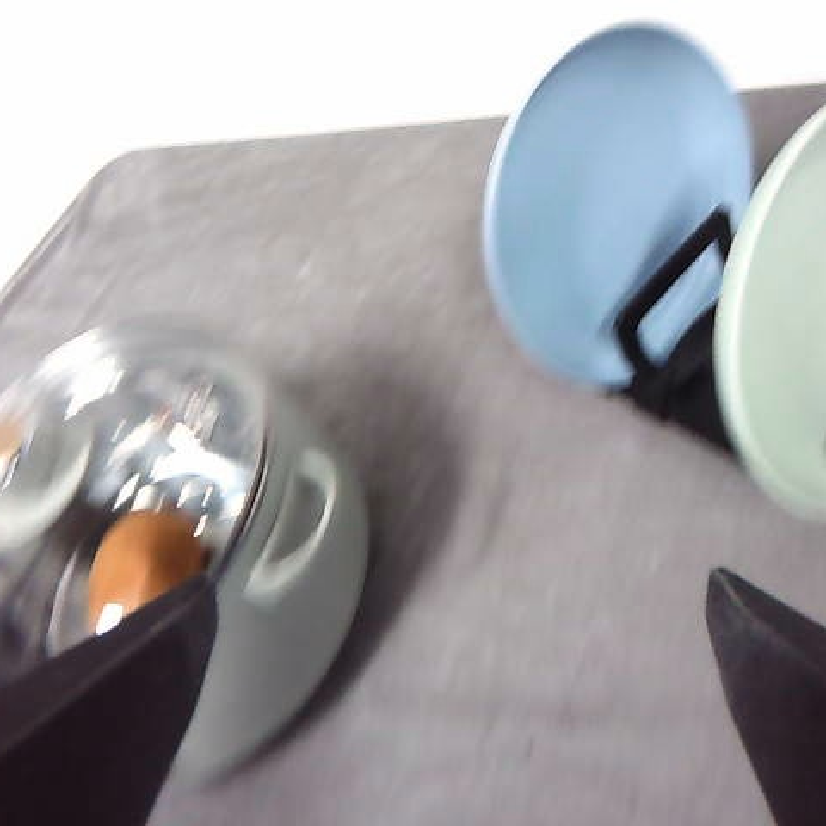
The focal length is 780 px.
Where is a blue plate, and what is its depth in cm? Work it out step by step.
Location: (625, 147)
Edges: (513, 332), (703, 54)
Size in pixels = sqrt((703 - 513)**2 + (332 - 54)**2) = 337 px
Actual size ~ 19.2 cm
Distance from the camera = focal length * actual size / size in pixels = 780 * 19.2 / 337 = 44.4 cm
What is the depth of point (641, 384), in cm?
48.1
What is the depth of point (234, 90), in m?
0.869
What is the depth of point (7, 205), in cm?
114.8
